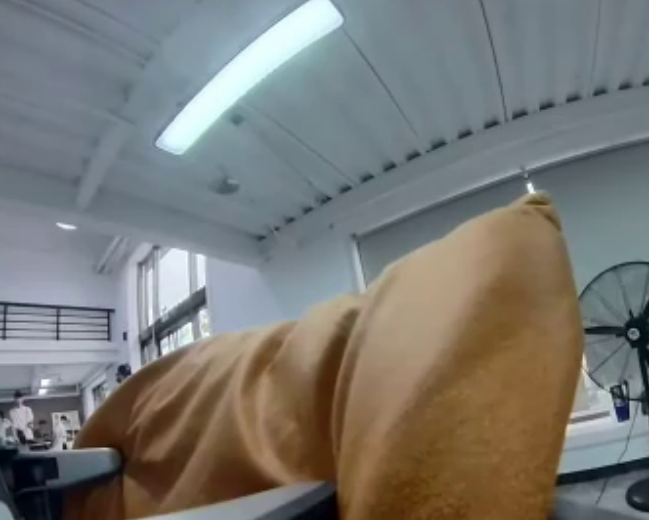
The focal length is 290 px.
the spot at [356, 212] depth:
116.2 inches
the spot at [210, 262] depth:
173.9 inches
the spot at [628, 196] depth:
65.0 inches
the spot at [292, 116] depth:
83.5 inches
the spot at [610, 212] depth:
67.6 inches
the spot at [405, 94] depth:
78.8 inches
